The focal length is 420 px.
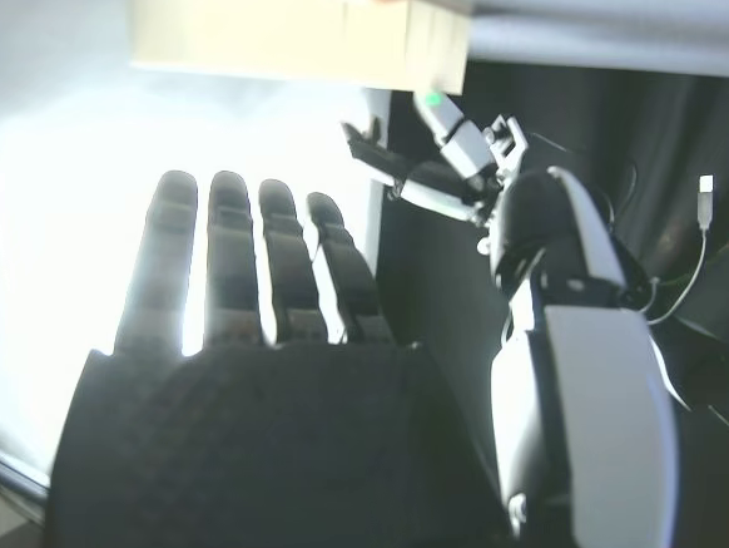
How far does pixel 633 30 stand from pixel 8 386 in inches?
29.32

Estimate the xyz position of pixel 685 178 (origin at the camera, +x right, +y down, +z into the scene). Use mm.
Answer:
(501, -149, 632)

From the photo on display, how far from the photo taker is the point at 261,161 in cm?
60.0

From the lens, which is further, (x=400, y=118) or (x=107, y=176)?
(x=400, y=118)

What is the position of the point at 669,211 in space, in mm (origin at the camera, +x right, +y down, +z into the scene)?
(492, -102, 655)

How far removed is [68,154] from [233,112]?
197 millimetres

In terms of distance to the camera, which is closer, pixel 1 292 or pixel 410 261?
pixel 1 292

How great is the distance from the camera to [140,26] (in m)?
0.30

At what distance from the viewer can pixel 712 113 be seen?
590 mm

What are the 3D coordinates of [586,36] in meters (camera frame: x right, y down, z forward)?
(0.227, -0.242, 0.428)

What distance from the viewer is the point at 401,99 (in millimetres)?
754

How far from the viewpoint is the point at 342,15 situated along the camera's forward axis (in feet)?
1.07

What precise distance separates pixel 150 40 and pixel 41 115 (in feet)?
0.64

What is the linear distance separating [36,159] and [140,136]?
104mm

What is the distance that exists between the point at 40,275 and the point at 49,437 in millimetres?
215

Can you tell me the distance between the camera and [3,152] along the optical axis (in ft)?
1.31

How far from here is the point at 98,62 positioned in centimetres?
42.1

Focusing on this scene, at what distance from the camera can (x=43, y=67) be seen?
39.2 centimetres

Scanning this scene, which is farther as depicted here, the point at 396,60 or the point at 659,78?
the point at 659,78

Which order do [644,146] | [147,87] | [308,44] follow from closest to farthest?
[308,44]
[147,87]
[644,146]

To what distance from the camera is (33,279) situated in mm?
453

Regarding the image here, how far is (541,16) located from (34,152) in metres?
0.49

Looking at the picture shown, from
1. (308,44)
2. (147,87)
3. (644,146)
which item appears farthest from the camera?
(644,146)
